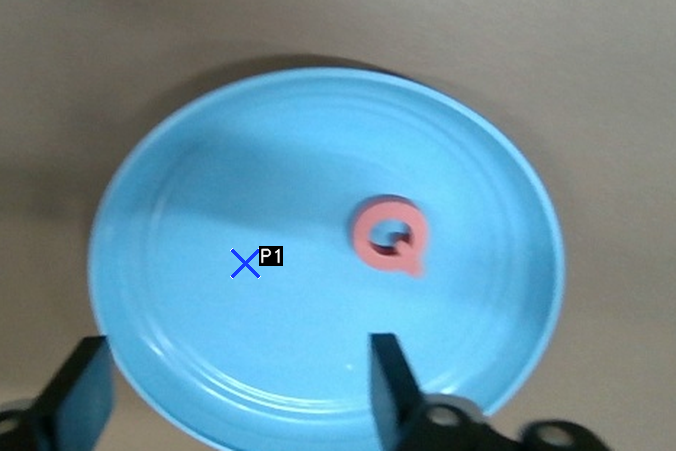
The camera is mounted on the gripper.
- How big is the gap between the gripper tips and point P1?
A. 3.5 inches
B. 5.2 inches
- A.
